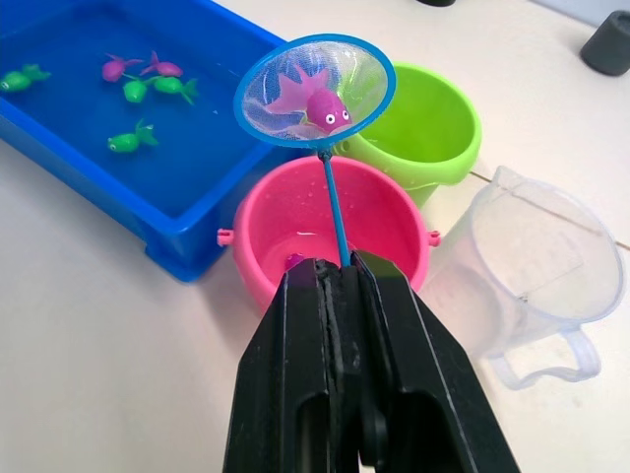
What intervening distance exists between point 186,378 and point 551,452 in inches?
9.43

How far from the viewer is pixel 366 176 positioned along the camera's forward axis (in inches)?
9.57

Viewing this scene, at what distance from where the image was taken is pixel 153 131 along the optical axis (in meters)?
0.32

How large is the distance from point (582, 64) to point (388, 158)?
17.58 inches

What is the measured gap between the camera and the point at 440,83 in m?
0.30

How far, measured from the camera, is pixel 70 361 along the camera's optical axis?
0.23m

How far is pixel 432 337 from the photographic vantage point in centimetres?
6.3

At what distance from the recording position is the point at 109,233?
278 millimetres

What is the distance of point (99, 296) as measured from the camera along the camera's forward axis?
25.6 centimetres

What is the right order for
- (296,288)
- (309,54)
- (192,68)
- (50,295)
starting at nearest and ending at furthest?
(296,288), (309,54), (50,295), (192,68)

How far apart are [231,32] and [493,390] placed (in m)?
0.34

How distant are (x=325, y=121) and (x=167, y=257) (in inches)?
5.79

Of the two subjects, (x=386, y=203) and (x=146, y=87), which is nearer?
(x=386, y=203)

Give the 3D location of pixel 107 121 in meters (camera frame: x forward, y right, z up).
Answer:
(0.315, -0.172, 0.092)

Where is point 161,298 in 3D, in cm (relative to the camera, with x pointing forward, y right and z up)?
(26.1, -10.4, -4.4)

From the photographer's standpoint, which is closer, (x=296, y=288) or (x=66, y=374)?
(x=296, y=288)

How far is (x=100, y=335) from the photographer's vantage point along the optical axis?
9.61 inches
